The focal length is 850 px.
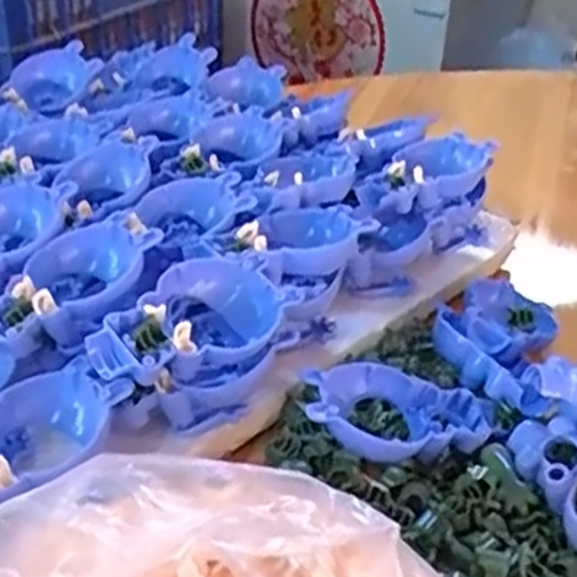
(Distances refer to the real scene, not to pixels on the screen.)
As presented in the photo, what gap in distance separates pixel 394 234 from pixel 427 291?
42 millimetres

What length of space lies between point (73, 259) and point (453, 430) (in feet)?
0.701

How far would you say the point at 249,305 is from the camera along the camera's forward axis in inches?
16.59

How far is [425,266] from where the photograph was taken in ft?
1.832

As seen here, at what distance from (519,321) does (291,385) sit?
6.65 inches

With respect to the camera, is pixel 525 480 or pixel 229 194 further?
pixel 229 194

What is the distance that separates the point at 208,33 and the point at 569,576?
1.583 metres

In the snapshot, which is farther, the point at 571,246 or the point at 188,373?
the point at 571,246

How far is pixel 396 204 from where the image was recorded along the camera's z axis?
0.536m

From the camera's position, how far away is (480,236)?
59.0 centimetres

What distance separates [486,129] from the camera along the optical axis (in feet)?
2.781

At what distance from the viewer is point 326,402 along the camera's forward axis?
0.409m

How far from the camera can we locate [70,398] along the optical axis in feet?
1.254

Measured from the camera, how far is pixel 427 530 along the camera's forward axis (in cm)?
37.7

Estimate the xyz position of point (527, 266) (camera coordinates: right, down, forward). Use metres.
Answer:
(0.181, -0.016, 0.646)

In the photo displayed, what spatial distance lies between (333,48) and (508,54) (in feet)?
1.280

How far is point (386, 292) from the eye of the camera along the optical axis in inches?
21.13

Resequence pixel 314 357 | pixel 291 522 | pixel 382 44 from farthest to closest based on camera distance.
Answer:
pixel 382 44 → pixel 314 357 → pixel 291 522

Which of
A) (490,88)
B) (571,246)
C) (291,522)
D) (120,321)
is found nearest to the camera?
(291,522)

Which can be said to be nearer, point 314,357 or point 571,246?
point 314,357

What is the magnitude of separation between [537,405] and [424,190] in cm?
16.5

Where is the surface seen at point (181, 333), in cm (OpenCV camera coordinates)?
(-4.9, 2.0, 38.8)

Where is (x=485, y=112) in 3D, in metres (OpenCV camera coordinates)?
(0.207, -0.185, 0.903)
